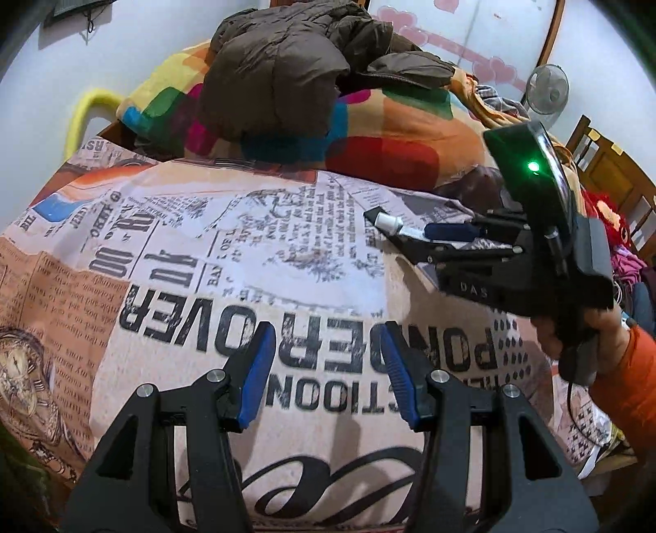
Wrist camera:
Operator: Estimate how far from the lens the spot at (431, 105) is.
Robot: 0.349 metres.
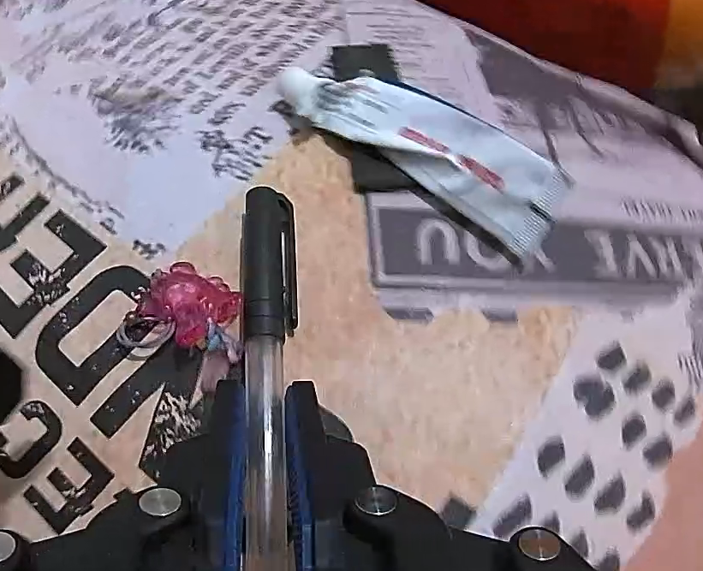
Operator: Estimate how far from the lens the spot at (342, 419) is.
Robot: 0.126 metres.
